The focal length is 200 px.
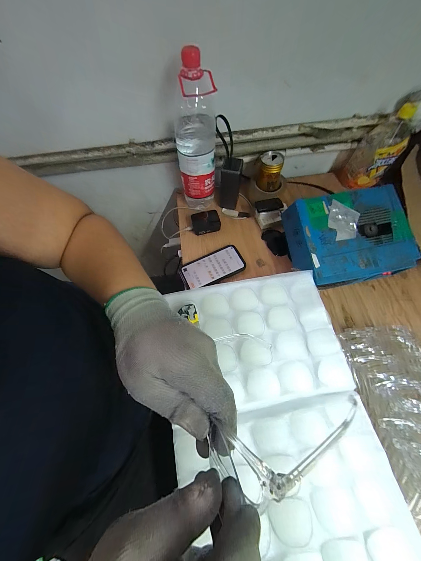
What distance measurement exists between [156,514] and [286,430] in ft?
0.795

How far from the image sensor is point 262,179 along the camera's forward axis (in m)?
0.548

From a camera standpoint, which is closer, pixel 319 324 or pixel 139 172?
pixel 319 324

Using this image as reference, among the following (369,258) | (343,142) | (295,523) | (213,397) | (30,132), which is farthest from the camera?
(343,142)

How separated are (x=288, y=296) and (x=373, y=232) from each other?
0.261 metres

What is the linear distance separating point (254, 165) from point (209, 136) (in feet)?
0.678

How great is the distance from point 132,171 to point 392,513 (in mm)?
801

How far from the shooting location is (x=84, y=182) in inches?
22.32

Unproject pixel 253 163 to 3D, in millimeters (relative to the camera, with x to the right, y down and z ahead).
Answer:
(128, -347, 588)

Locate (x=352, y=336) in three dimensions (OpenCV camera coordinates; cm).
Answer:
(28.6, 11.2, 39.9)

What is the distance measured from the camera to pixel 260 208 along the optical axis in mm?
537

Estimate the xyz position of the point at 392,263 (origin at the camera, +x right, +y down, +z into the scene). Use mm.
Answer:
(381, -37, 413)

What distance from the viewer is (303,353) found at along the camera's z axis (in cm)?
33.7

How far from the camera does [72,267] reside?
0.829 ft

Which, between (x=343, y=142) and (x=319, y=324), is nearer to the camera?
(x=319, y=324)

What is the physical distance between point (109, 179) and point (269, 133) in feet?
1.485

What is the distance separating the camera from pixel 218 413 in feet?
0.463

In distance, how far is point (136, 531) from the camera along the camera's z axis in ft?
0.383

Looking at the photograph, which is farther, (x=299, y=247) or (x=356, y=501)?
(x=299, y=247)

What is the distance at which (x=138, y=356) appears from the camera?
0.499 ft

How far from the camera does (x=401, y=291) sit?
49.1cm

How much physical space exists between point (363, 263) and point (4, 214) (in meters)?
0.557

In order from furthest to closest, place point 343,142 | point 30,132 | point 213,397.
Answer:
1. point 343,142
2. point 30,132
3. point 213,397
